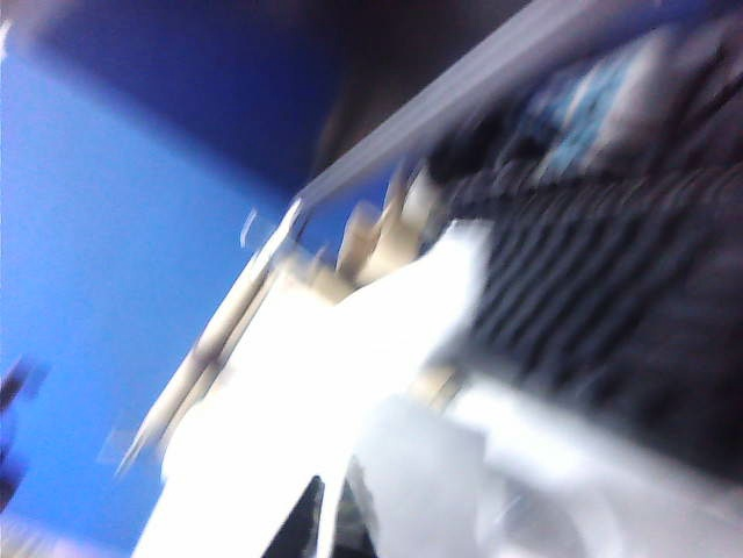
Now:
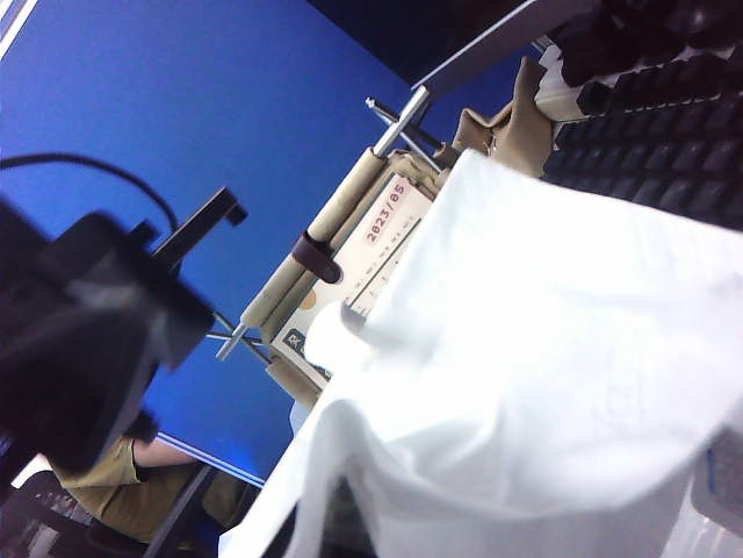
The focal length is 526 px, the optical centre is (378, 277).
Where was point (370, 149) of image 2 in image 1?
[257, 255]
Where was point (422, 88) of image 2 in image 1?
[298, 199]
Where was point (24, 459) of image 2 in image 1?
out of view
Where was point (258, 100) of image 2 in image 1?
[162, 207]
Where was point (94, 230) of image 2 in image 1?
moved
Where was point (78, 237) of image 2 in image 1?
out of view
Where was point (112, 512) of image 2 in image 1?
out of view
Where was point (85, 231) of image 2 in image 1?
moved
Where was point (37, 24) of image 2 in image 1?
out of view
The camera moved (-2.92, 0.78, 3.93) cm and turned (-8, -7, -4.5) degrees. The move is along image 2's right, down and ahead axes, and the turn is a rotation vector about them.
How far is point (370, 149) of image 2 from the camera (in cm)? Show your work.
Same point in image 1: (257, 255)
Lens distortion: small
Corrected for the turn = (257, 255) rotated by (8, 7, 4.5) degrees = (327, 175)
Shift in x = 327 - 370 = -43 px
Pixels from centre = 327 - 378 = -51 px
Depth = (focal length * move right - pixels from centre * move ahead) / shift = (526 * (-2.92) - (-51) * 3.93) / (-43) = (-1535.92 - (-200.43)) / (-43) = -1335.49 / (-43) = 31.1 cm
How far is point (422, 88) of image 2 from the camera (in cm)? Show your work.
Same point in image 1: (298, 199)
Lens distortion: small
Corrected for the turn = (298, 199) rotated by (8, 7, 4.5) degrees = (371, 119)
Shift in x = 371 - 422 = -51 px
Pixels from centre = 371 - 378 = -7 px
Depth = (focal length * move right - pixels from centre * move ahead) / shift = (526 * (-2.92) - (-7) * 3.93) / (-51) = (-1535.92 - (-27.51)) / (-51) = -1508.41 / (-51) = 29.6 cm
